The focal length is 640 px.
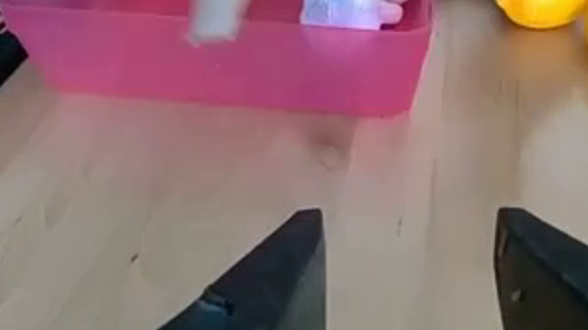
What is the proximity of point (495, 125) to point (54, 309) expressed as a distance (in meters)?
0.256

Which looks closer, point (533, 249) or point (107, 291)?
point (533, 249)

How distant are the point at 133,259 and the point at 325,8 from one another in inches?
7.50

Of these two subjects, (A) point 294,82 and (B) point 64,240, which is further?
(A) point 294,82

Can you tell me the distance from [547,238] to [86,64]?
35.4 centimetres

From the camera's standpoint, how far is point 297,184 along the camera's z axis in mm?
351

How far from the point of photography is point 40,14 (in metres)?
0.372

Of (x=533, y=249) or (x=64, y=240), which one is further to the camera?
(x=64, y=240)

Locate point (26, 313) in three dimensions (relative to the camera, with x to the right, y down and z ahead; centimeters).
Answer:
(-12.1, 6.7, 30.6)

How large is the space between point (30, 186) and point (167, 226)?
8.4cm

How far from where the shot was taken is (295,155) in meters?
0.367

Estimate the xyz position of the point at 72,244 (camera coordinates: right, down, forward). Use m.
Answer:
(-0.109, 0.039, 0.332)

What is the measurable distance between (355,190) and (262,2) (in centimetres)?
20.2

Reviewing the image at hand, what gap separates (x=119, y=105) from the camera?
1.336 ft

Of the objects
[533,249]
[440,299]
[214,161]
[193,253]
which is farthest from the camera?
[214,161]

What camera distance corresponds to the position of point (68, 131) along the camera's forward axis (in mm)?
393

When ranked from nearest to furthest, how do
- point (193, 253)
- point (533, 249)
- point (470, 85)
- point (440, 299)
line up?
point (533, 249), point (440, 299), point (193, 253), point (470, 85)

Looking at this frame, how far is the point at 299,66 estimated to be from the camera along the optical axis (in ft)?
1.196

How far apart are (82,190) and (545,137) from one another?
26.3 centimetres

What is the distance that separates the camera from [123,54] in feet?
1.260

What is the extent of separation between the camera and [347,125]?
0.383 m

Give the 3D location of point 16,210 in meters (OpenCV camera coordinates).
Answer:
(-0.144, 0.023, 0.351)

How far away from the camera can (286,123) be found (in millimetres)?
387
